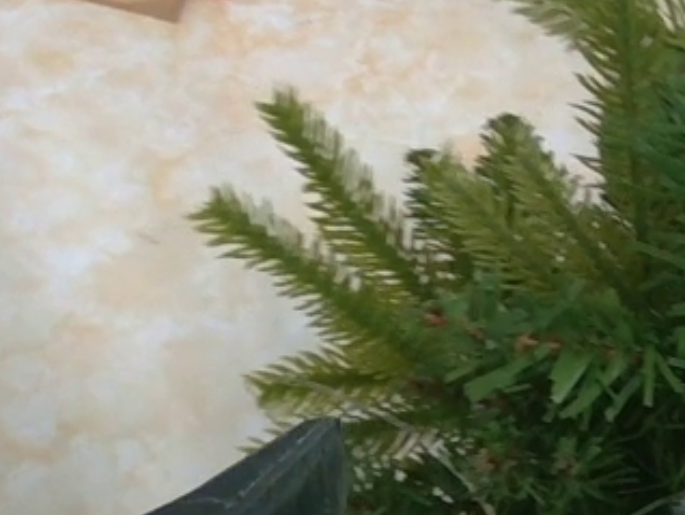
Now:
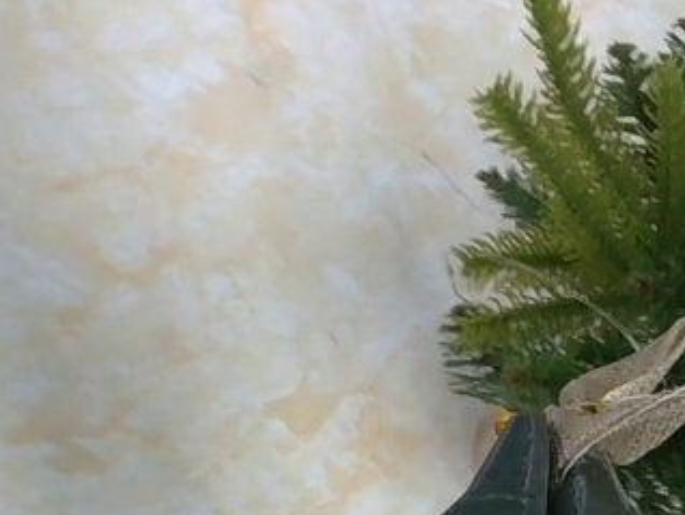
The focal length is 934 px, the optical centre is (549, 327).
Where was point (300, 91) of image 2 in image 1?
[209, 251]
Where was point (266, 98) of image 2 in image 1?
[174, 261]
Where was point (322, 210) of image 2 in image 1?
[235, 364]
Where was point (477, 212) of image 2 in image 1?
hidden
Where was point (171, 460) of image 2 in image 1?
out of view
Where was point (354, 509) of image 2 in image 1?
out of view
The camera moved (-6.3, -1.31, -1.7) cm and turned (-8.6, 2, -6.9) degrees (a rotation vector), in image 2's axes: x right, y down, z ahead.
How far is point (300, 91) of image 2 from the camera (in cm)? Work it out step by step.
Same point in image 1: (209, 251)
Lens distortion: small
Corrected for the turn = (209, 251) rotated by (8.6, -2, 6.9) degrees = (182, 61)
Shift in x = 182 - 300 = -118 px
Pixels from centre = 182 - 549 = -367 px
Depth = (focal length * move right - pixels from centre * move ahead) / shift = (934 * (-6.3) - (-367) * (-1.7)) / (-118) = (-5884.2 - 623.9) / (-118) = -6508.1 / (-118) = 55.2 cm
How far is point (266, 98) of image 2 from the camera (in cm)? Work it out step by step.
Same point in image 1: (174, 261)
Lens distortion: small
Corrected for the turn = (174, 261) rotated by (8.6, -2, 6.9) degrees = (145, 67)
Shift in x = 145 - 266 = -121 px
Pixels from centre = 145 - 549 = -404 px
Depth = (focal length * move right - pixels from centre * move ahead) / shift = (934 * (-6.3) - (-404) * (-1.7)) / (-121) = (-5884.2 - 686.8) / (-121) = -6571 / (-121) = 54.3 cm
